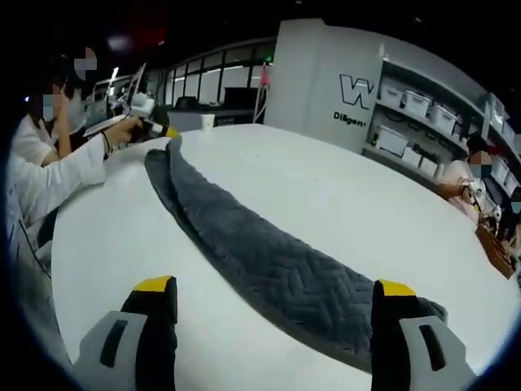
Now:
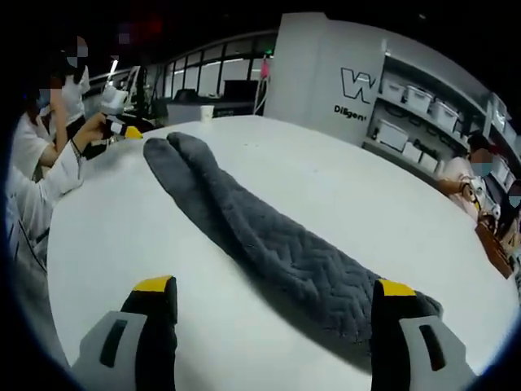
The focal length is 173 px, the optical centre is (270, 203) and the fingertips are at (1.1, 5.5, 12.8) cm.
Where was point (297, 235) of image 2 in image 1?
[303, 256]
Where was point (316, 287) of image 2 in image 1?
[316, 300]
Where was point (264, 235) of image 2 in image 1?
[265, 256]
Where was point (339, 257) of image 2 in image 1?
[346, 275]
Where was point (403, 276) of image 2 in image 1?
[403, 278]
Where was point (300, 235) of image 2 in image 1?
[307, 255]
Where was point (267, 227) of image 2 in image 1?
[271, 249]
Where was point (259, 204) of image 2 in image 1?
[260, 223]
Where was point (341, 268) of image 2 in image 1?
[350, 286]
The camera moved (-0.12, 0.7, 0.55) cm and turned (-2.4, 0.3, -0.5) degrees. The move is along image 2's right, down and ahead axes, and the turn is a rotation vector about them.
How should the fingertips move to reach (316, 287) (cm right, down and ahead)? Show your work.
Same point in image 1: (316, 300)
Lens distortion: too large to triangulate
Estimated depth ≈ 14.2 cm
Right of the camera ≈ 4.2 cm
Down from the camera ≈ 7.8 cm
From the fingertips = (right, down, depth) − fingertips = (4.2, 7.8, 14.2) − (1.1, 5.5, 12.8) = (3.1, 2.3, 1.4) cm
Between the fingers? no
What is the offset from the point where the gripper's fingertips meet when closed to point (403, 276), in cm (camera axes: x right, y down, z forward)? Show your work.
Same point in image 1: (403, 278)
Lens distortion: too large to triangulate
Estimated depth ≈ 18.5 cm
Right of the camera ≈ 20.0 cm
Down from the camera ≈ 11.1 cm
From the fingertips = (right, down, depth) − fingertips = (20.0, 11.1, 18.5) − (1.1, 5.5, 12.8) = (18.9, 5.6, 5.7) cm
Between the fingers? no
